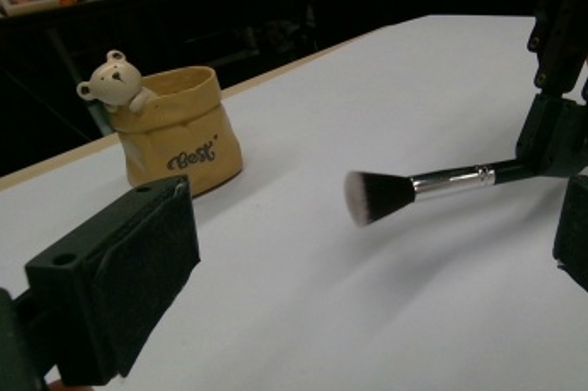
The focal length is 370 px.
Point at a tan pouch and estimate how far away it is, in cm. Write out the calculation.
Location: (179, 140)
Edges: (125, 148), (228, 119)
Size in pixels = √((228 − 125)² + (148 − 119)²) = 107 px
True size ≈ 7.1 cm
Distance = focal length × true size / size in pixels = 370 × 7.1 / 107 = 24.6 cm
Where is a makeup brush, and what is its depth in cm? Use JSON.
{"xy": [378, 192], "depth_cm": 18.1}
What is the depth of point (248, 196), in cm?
26.9
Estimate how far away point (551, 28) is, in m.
0.200
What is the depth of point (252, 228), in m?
0.237
